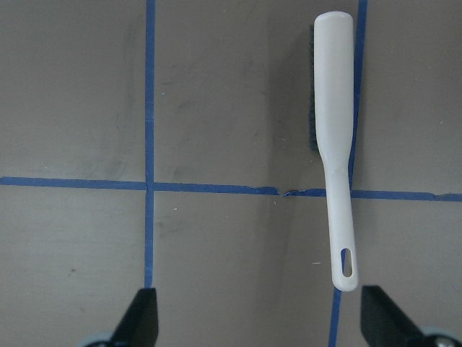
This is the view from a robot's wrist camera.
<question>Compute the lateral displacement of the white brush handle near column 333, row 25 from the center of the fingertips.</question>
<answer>right by 8.6 centimeters</answer>
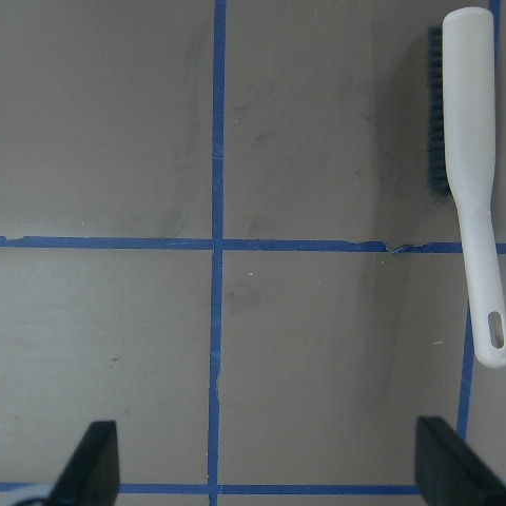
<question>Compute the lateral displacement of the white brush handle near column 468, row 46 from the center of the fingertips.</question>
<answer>right by 17.1 centimeters</answer>
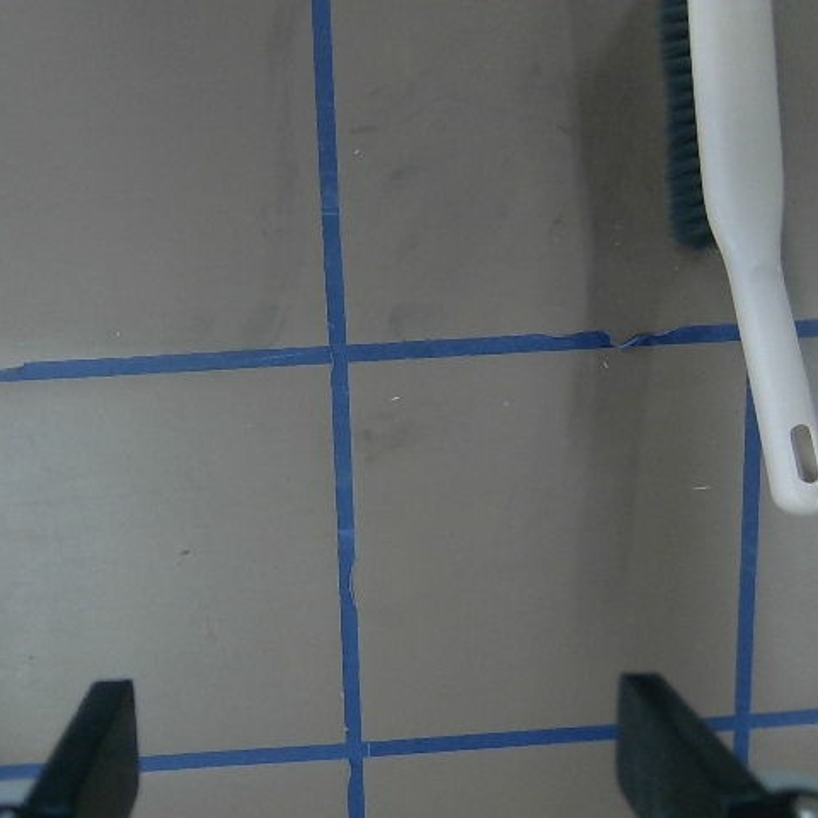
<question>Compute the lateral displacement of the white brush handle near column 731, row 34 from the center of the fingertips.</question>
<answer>right by 18.6 centimeters</answer>
